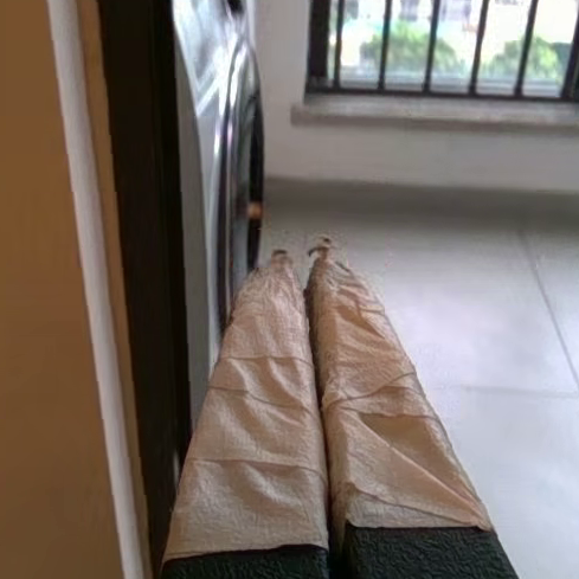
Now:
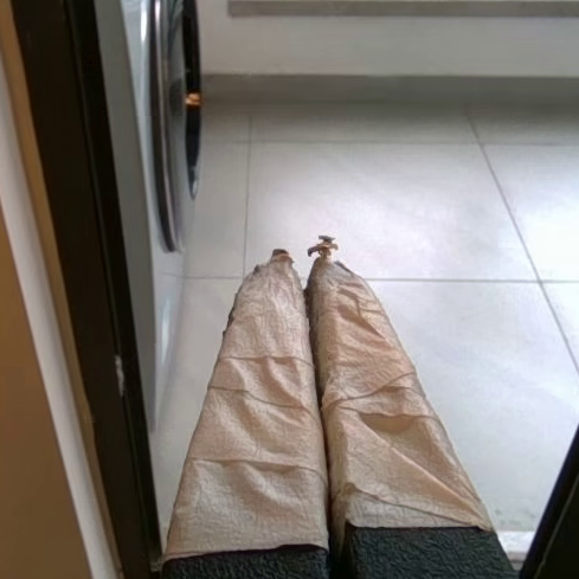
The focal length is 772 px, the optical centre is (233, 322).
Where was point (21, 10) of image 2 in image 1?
[122, 164]
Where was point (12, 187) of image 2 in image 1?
[100, 309]
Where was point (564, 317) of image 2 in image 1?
out of view
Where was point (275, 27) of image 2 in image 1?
[334, 138]
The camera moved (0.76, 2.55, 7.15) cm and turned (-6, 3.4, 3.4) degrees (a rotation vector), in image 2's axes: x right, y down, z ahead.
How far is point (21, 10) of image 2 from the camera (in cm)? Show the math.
In image 1: (122, 164)
Lens distortion: small
With the camera's turn undone = (122, 164) rotated by (6, -3.4, -3.4) degrees = (59, 84)
Shift in y = 84 − 10 = 74 px
Pixels from centre = 84 − 322 = -238 px
Depth = (focal length × move down − pixels from centre × move ahead) ÷ shift = (772 × 2.55 − (-238) × 7.15) ÷ 74 = (1968.6 − (-1701.7)) ÷ 74 = 3670.3 ÷ 74 = 49.6 cm
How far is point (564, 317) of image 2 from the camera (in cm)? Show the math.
In image 1: out of view, so can't triangulate
Estimated depth ≈ 147.5 cm
